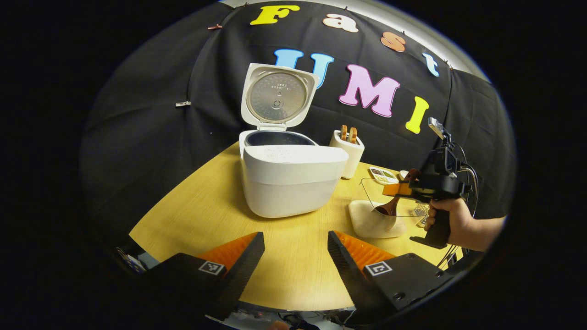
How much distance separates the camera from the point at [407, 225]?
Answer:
355 millimeters.
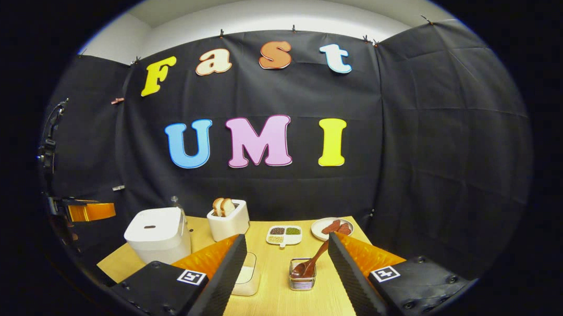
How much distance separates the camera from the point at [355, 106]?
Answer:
944 millimeters.
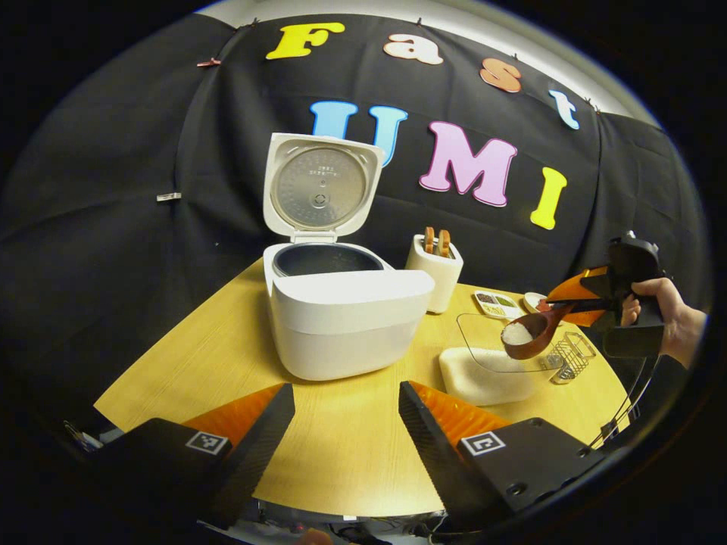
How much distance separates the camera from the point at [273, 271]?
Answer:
377 millimeters.
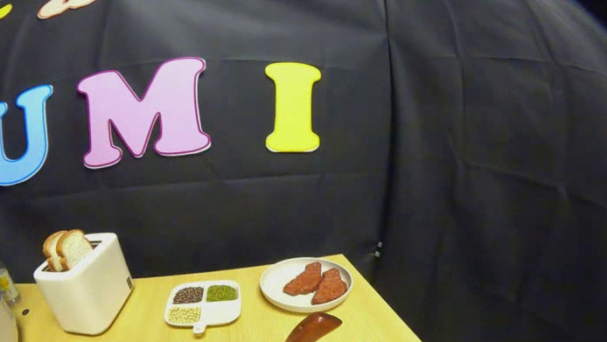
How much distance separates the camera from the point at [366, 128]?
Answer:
919 millimeters.
